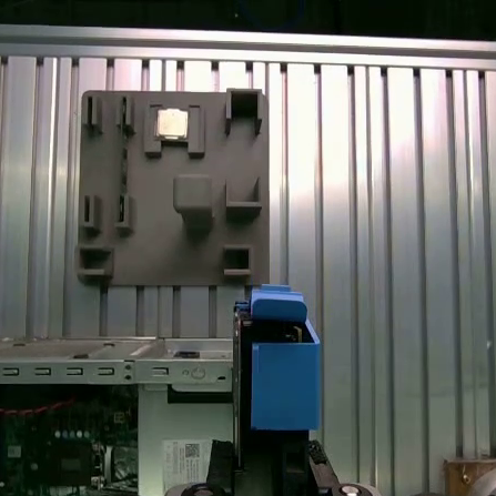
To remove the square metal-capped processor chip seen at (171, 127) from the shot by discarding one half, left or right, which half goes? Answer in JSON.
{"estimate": "left"}
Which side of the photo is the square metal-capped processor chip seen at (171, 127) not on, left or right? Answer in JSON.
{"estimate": "right"}
